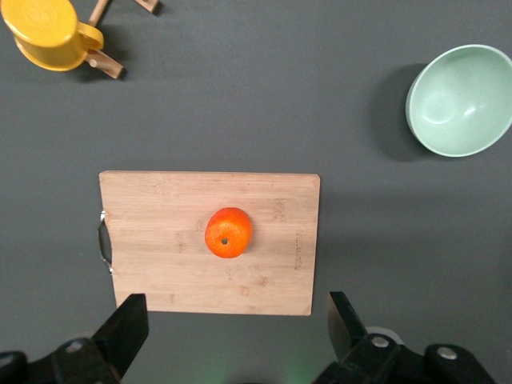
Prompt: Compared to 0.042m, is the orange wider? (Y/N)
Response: Y

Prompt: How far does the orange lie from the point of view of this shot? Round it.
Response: about 0.42m

